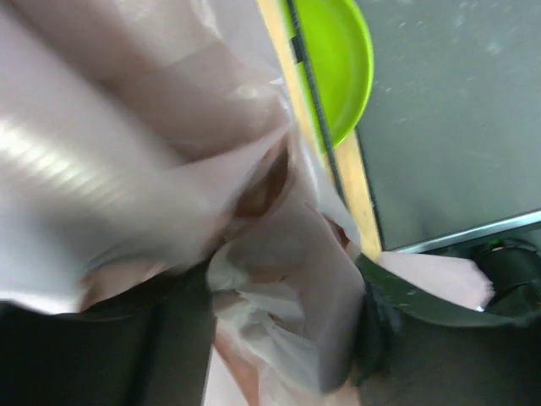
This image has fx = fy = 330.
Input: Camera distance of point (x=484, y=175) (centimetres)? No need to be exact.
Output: From the lens, point (x=484, y=175) is about 29 cm away.
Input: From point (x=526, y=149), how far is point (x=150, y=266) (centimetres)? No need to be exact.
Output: The direct distance between point (x=526, y=149) and point (x=150, y=266) works out to 31 cm.
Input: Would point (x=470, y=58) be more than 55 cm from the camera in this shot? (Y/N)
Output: N.
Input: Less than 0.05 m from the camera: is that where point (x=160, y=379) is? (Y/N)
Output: N.
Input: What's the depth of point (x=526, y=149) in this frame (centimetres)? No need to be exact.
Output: Point (x=526, y=149) is at a depth of 27 cm.
